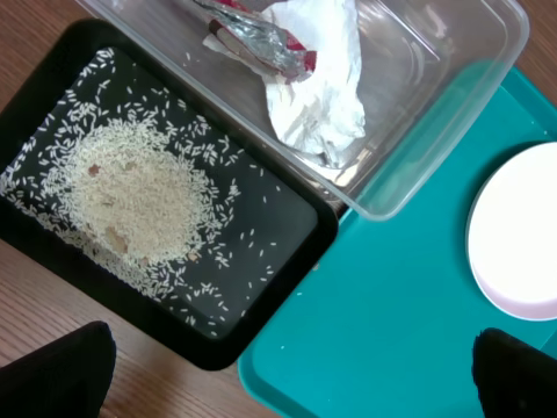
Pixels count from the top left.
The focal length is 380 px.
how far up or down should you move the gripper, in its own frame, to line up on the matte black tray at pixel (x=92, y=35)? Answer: Up by 6.6 centimeters.
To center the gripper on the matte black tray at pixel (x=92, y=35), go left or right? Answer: Left.
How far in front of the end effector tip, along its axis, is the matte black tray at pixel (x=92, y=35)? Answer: 27.8 centimeters.
